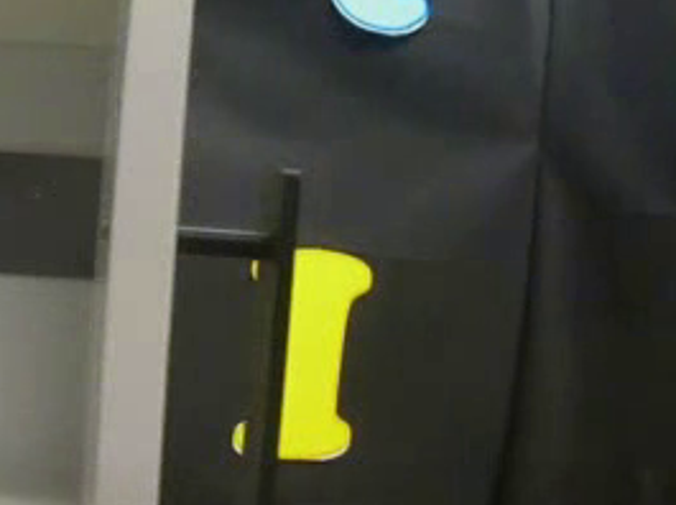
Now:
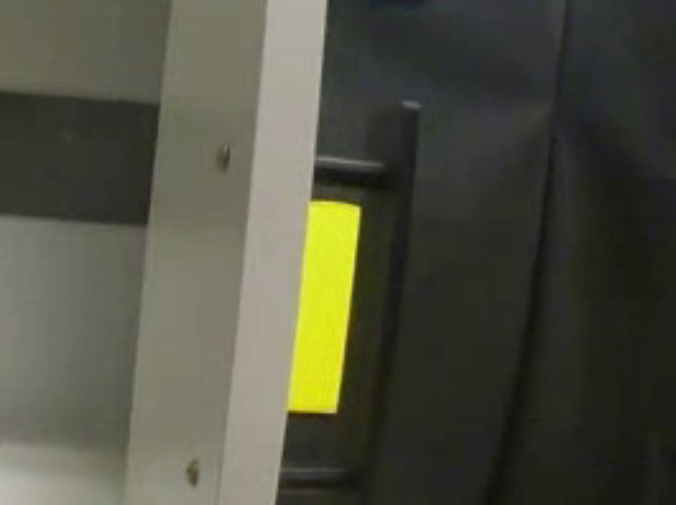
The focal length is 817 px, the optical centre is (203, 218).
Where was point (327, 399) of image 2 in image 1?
[325, 447]
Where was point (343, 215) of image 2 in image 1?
[337, 267]
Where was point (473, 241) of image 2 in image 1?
[459, 281]
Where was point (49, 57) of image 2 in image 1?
[16, 111]
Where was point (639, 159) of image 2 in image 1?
[624, 193]
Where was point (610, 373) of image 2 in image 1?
[603, 411]
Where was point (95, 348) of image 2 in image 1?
[69, 400]
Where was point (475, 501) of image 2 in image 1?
out of view
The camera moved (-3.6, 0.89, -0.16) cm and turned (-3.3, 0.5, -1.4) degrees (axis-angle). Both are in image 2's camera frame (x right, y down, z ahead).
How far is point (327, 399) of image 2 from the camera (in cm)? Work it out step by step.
Match in image 1: (325, 447)
Lens distortion: too large to triangulate
Depth by eye ≈ 114.7 cm
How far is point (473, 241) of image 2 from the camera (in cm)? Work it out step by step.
Match in image 1: (459, 281)
Lens distortion: too large to triangulate
Depth by eye ≈ 119.0 cm
